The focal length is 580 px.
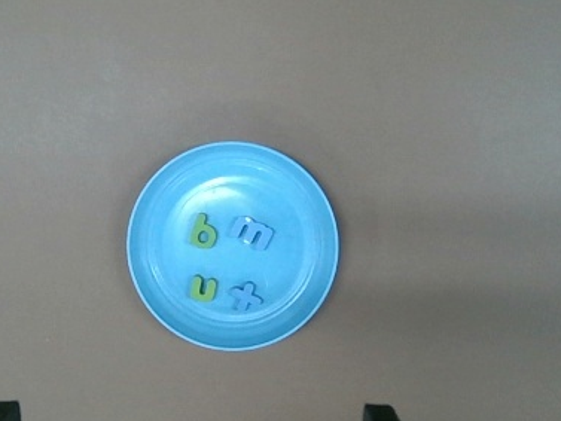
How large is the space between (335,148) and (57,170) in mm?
274

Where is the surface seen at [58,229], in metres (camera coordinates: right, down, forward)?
(-0.222, 0.019, 0.559)

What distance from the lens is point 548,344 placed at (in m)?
0.588

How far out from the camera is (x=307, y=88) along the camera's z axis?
0.557 meters

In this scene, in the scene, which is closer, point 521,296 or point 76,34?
point 76,34

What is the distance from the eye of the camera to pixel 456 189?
1.873 feet

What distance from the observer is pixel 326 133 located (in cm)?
56.2

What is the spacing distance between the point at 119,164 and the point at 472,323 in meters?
0.380

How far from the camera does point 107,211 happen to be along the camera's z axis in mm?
559

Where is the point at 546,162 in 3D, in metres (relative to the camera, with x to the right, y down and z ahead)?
(0.252, -0.045, 0.572)

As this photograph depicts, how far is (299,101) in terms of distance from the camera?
21.98 inches

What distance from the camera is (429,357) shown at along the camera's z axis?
0.584 metres

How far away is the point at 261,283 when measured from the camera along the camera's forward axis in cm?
56.6

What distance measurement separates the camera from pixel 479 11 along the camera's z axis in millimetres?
557

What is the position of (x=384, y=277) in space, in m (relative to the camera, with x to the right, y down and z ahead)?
(0.101, 0.066, 0.575)

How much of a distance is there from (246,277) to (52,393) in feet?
0.777

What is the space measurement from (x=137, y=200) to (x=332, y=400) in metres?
0.279

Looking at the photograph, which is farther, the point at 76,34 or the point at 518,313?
the point at 518,313

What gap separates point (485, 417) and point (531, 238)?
184 millimetres

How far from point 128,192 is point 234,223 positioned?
10.9 centimetres
